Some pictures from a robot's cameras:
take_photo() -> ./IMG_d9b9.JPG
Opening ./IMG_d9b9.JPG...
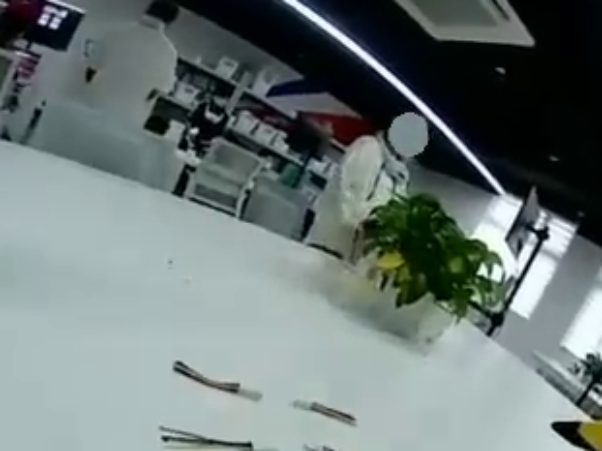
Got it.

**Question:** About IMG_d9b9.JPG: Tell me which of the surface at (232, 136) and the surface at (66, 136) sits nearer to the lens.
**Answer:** surface at (66, 136)

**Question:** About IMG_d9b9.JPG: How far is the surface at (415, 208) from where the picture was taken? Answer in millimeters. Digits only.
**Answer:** 953

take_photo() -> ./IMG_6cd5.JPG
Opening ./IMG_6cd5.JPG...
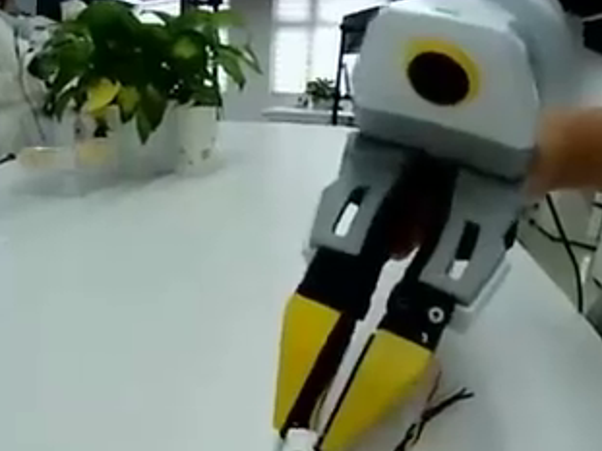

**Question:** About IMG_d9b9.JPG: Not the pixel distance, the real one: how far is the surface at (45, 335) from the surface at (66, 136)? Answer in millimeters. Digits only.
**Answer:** 929

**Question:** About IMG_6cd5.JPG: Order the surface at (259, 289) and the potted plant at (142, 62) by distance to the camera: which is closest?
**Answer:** surface at (259, 289)

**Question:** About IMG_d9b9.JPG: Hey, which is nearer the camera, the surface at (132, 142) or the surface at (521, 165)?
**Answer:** surface at (132, 142)

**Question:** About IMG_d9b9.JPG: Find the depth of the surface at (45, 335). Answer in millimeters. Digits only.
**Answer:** 286

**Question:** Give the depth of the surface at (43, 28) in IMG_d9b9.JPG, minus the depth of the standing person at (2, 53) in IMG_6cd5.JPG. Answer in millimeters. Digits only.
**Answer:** 1366

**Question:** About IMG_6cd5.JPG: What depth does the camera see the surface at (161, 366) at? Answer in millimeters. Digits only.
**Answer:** 200

